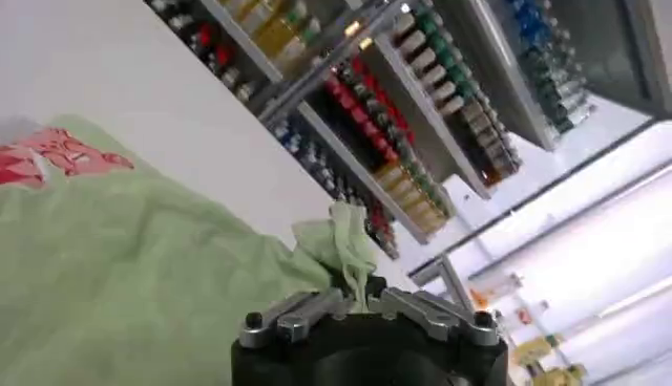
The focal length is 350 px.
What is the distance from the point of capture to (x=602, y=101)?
198.8 cm

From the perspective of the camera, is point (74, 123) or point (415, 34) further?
point (415, 34)

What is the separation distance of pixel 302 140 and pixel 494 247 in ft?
5.966

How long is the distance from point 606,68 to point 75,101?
192.2 centimetres

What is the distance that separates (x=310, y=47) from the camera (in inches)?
46.26

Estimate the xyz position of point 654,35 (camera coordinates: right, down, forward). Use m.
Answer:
(1.088, -0.557, 1.185)

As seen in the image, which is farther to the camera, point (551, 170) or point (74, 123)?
point (551, 170)

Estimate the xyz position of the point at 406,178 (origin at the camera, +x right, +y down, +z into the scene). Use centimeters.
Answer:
(29.6, -7.9, 147.1)

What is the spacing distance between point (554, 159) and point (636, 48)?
3.217 ft

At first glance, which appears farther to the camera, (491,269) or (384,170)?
(491,269)

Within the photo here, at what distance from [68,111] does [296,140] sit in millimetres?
1194

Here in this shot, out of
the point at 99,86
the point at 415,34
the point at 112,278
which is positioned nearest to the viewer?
the point at 112,278

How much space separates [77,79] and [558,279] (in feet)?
10.755

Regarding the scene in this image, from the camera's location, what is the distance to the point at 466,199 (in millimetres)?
2285

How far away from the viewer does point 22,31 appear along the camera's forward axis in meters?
0.256

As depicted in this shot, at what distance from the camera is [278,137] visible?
4.313 ft

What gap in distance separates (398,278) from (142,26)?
582 millimetres

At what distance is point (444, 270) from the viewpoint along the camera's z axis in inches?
56.89

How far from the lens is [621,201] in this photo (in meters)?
2.416

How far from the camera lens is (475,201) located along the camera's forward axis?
2.331m

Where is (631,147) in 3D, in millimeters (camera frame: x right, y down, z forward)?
(1895, -323, 2211)

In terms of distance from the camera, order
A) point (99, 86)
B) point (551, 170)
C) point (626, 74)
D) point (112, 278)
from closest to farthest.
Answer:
point (112, 278)
point (99, 86)
point (626, 74)
point (551, 170)

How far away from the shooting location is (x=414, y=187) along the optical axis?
1.495m
